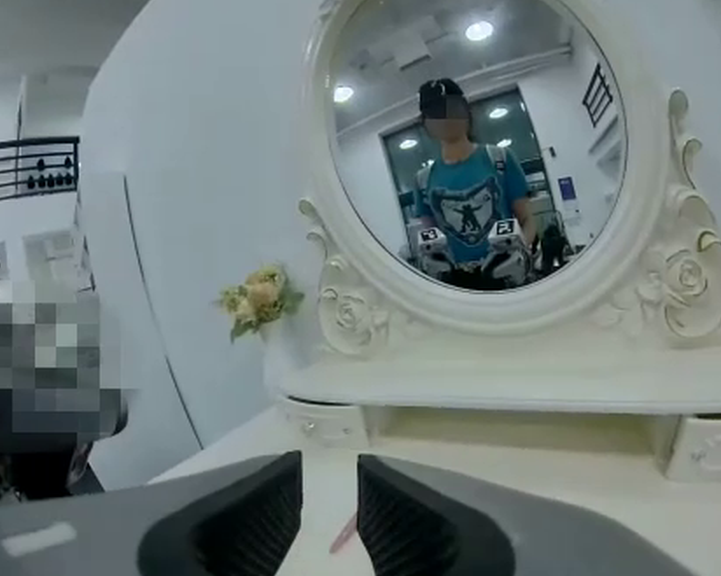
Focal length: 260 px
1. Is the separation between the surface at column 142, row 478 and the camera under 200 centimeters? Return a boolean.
True
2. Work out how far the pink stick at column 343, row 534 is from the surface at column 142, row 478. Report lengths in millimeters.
I get 1496 millimeters.
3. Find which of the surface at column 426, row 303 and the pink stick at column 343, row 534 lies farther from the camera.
The surface at column 426, row 303, by depth.
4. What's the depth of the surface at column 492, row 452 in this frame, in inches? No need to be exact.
11 inches, roughly.
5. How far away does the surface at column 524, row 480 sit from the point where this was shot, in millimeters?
Roughly 230 millimeters.
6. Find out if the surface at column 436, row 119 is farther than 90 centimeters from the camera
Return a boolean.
False
